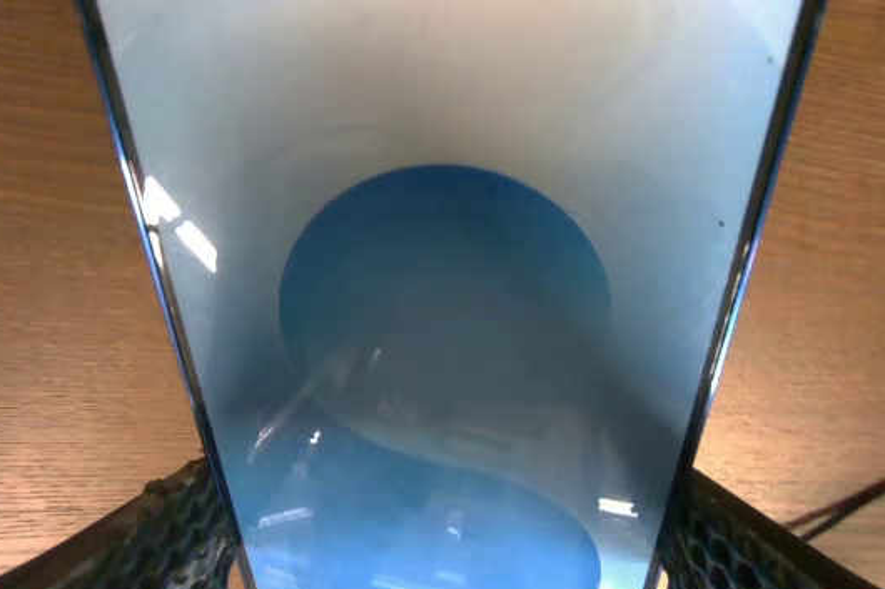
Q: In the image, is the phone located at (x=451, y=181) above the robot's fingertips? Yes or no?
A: Yes.
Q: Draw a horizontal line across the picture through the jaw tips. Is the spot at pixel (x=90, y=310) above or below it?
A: Above.
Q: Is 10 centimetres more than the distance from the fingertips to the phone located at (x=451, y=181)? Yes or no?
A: Yes.
